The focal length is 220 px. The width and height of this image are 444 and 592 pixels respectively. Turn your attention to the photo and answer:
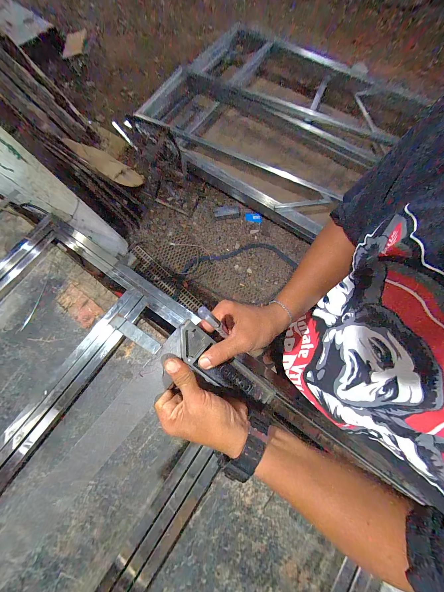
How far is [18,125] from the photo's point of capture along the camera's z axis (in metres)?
0.955

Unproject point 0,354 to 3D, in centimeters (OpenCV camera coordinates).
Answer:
(-62.4, 16.4, 63.4)

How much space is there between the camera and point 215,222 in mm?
1650

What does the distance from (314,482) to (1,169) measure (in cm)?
116.0

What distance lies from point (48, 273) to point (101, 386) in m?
0.391

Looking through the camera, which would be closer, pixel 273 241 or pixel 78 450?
pixel 78 450

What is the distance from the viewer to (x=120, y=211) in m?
1.445

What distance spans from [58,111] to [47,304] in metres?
1.541

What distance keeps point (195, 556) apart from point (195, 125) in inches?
97.49

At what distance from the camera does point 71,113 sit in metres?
1.537

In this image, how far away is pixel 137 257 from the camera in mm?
1515

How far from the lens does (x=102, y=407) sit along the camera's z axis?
0.586 m

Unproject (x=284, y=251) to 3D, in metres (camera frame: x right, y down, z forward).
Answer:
(0.438, -0.314, 1.585)

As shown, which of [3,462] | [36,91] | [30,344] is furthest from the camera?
[36,91]

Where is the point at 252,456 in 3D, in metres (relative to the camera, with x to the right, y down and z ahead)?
(0.033, 0.176, 0.248)

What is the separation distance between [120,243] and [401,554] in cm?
159.0

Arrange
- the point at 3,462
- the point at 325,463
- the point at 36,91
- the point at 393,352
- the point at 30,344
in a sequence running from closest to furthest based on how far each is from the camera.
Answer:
the point at 393,352 → the point at 325,463 → the point at 3,462 → the point at 30,344 → the point at 36,91

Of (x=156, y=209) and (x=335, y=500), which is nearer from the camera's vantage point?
(x=335, y=500)

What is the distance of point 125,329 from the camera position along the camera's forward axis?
254mm

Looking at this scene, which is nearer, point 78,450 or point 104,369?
point 78,450

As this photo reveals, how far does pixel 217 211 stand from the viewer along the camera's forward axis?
5.403 ft

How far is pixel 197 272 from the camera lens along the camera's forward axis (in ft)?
5.112

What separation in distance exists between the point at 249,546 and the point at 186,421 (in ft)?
1.624
